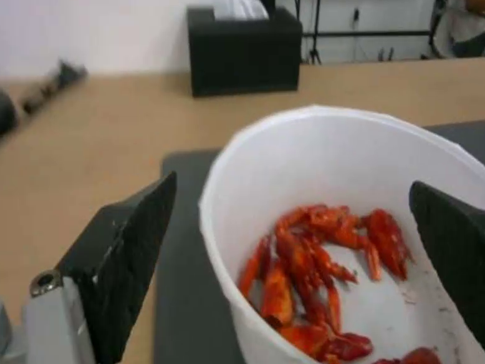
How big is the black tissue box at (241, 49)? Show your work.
True span ≈ 19.8 cm
Edge pixels: (189, 52), (300, 46)
Span in pixels = √((300 − 189)² + (52 − 46)²) = 111 px
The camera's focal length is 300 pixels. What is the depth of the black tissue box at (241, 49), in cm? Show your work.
Distance = focal length × true span ÷ span in pixels = 300 × 19.8 ÷ 111 = 53.5 cm
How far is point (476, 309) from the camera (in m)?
0.09
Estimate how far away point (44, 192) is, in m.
0.36
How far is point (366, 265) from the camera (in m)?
0.29
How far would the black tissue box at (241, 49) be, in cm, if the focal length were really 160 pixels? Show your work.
Distance = focal length × true span ÷ span in pixels = 160 × 19.8 ÷ 111 = 28.5 cm
